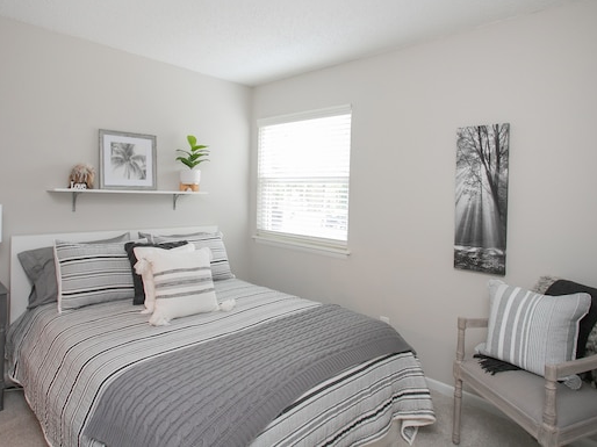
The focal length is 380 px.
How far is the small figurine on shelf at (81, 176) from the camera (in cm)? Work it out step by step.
Edge pixels: (68, 176), (95, 176)
Physical span ≈ 19.7 cm
Span in the image = 95 - 68 = 27 px
Distance from the camera = focal length × physical span / span in the image = 380 × 19.7 / 27 = 277.3 cm
